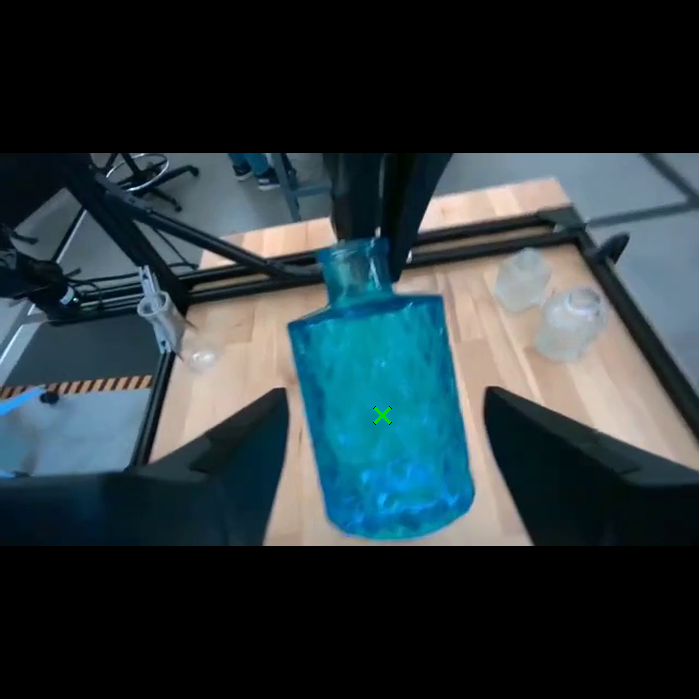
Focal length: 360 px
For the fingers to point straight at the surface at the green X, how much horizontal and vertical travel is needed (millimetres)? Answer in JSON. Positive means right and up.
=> {"right_mm": 1, "up_mm": -6}
